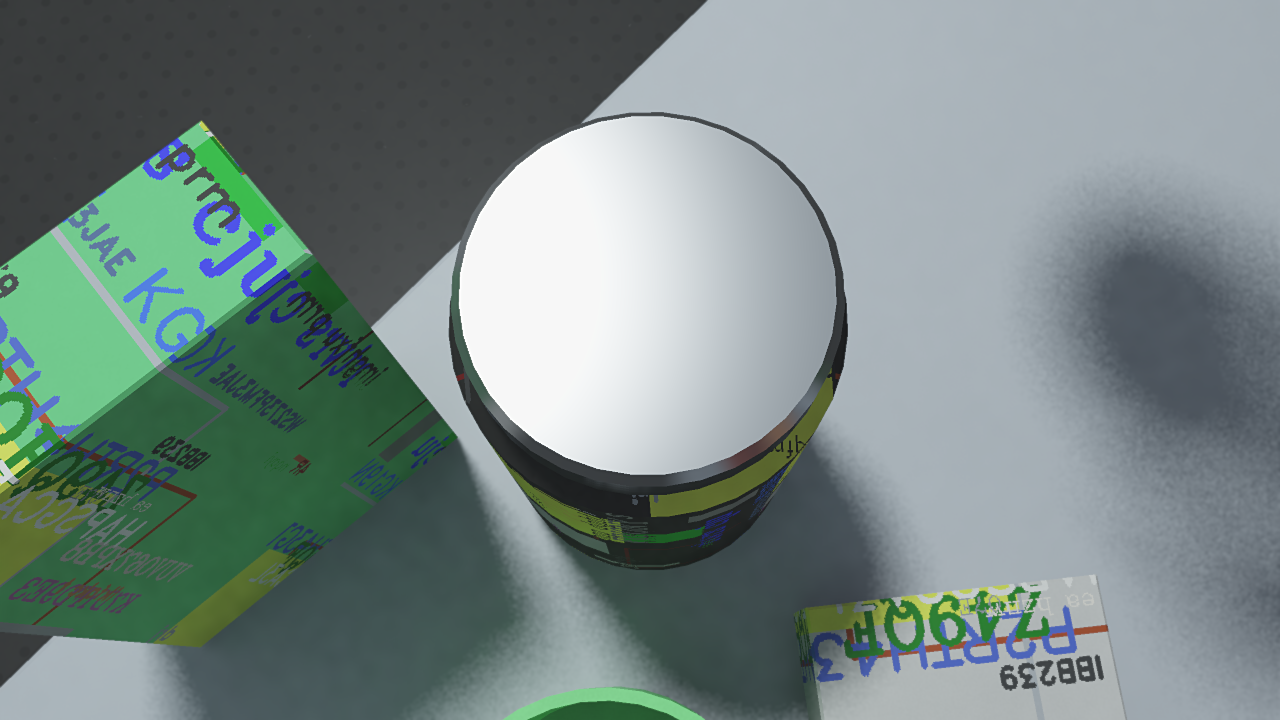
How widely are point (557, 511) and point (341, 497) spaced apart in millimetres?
93

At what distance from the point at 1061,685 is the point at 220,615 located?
0.793ft

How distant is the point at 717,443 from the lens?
230 mm

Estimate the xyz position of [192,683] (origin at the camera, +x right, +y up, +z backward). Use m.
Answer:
(-0.136, -0.098, -0.362)

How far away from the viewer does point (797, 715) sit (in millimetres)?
358

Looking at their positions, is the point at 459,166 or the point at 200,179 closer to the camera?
the point at 200,179

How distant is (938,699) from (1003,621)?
0.094ft

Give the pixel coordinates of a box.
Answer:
(184, 408)

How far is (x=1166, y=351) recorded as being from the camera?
0.386 metres

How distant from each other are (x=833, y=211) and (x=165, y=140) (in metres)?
0.984

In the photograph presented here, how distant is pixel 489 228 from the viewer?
24.2 cm

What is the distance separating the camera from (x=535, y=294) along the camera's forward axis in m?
0.238

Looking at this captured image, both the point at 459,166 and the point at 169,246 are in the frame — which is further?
the point at 459,166

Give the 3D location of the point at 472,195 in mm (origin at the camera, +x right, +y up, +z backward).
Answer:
(-166, 163, -1184)

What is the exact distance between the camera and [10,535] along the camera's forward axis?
222 millimetres

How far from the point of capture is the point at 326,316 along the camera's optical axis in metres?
0.243

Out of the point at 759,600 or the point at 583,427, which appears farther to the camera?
the point at 759,600

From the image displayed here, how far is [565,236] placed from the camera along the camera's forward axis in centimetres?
24.2
